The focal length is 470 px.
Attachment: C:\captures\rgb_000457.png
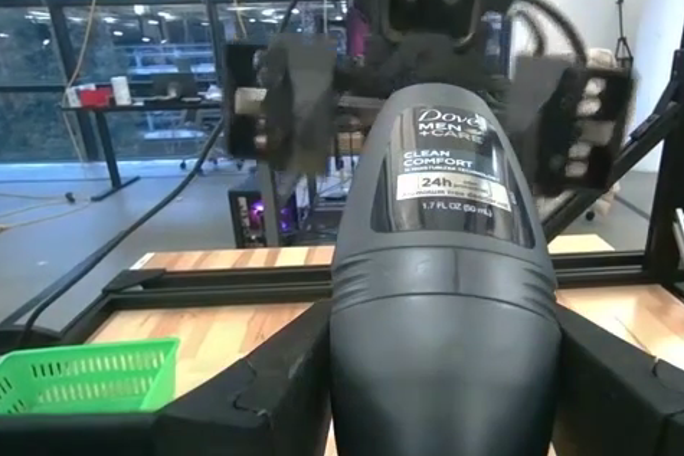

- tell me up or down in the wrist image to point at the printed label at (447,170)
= up
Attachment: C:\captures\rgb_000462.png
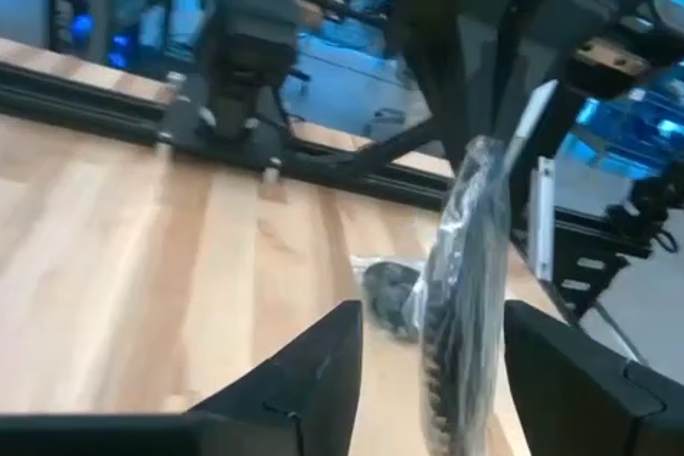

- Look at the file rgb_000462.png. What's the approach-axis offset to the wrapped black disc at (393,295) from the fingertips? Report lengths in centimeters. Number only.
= 25.5
